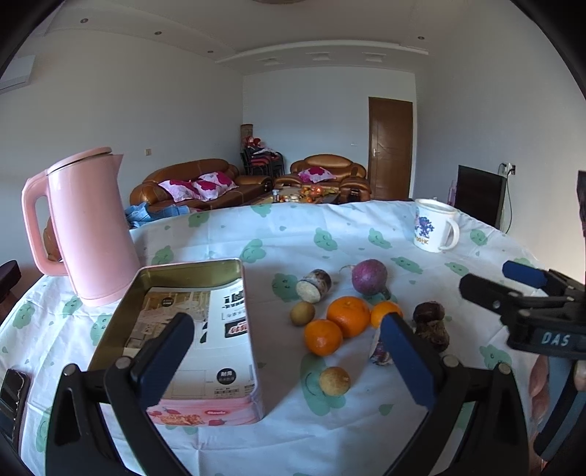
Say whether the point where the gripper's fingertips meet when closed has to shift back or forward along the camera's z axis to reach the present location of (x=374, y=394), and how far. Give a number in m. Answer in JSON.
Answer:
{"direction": "forward", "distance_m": 0.026}

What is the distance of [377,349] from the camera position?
0.179m

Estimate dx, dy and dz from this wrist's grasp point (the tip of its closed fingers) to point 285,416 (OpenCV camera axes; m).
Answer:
(-0.001, 0.100, 0.014)

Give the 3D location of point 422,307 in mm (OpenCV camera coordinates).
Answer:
(156, 66, 218)

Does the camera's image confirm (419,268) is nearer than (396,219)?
Yes

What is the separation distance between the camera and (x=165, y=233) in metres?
0.402

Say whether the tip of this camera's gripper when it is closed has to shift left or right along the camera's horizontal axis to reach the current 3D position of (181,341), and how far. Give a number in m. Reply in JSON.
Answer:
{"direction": "left", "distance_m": 0.047}

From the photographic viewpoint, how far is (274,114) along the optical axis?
155.61 inches

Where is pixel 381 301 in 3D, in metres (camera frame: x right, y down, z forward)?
(0.128, 0.069, 0.279)

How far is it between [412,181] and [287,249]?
4393 millimetres

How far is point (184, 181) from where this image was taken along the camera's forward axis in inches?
100.45

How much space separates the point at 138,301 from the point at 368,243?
1.406ft

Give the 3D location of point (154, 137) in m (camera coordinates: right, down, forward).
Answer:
(-1.745, -1.493, 2.309)

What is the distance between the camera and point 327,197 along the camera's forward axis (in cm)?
226.8

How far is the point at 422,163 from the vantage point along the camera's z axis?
3247 millimetres

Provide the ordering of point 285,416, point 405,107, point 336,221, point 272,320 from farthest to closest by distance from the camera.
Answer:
point 405,107 > point 336,221 > point 272,320 > point 285,416

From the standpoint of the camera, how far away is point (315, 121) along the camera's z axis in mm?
3810

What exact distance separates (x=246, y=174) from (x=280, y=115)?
1.434 meters

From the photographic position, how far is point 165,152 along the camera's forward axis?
2554 millimetres

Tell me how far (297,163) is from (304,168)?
0.181 meters

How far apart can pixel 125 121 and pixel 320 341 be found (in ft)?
9.828

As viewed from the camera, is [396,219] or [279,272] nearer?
[279,272]

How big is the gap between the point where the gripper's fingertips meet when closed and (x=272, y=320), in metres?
0.134

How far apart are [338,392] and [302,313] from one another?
0.329ft

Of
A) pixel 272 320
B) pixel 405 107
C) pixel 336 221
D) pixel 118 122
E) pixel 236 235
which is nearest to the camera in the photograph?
pixel 272 320

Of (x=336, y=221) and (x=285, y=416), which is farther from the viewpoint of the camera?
(x=336, y=221)

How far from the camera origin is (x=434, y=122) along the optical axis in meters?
2.515
